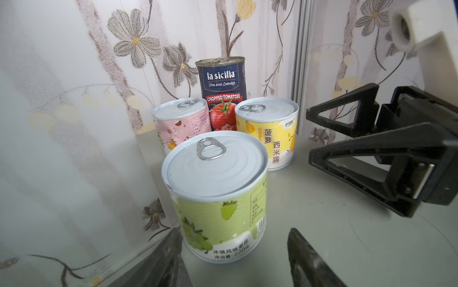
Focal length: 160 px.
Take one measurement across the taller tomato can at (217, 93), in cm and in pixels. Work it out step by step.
Real span ≈ 6.6 cm
Endpoints: (202, 95), (246, 92)
Apparent span = √((246 - 202)² + (95 - 92)²) = 44 px
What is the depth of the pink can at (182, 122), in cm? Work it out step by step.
Real span ≈ 7.0 cm
Endpoints: (157, 131), (208, 113)
Apparent span = √((208 - 157)² + (131 - 113)²) = 54 px
Distance from the camera = focal length · real span / apparent span = 160 · 7.0 / 54 = 20.7 cm
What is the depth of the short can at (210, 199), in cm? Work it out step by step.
Real span ≈ 5.9 cm
Endpoints: (176, 212), (266, 180)
Apparent span = √((266 - 176)² + (212 - 180)²) = 96 px
Distance from the camera = focal length · real span / apparent span = 160 · 5.9 / 96 = 9.8 cm
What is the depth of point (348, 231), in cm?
12.3
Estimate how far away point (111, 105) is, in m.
0.349
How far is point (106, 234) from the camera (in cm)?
41.9
